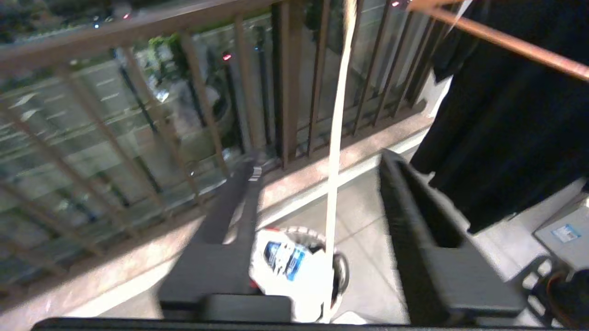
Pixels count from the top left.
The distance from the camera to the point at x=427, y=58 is 132.3 cm.
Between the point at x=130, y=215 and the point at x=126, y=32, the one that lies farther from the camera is the point at x=130, y=215.
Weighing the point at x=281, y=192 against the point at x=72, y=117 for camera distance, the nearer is the point at x=72, y=117.
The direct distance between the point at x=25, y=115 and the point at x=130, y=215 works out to 52.3 cm.
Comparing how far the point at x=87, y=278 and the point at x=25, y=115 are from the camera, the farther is the point at x=87, y=278.
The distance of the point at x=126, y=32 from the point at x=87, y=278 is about 95.3 cm.
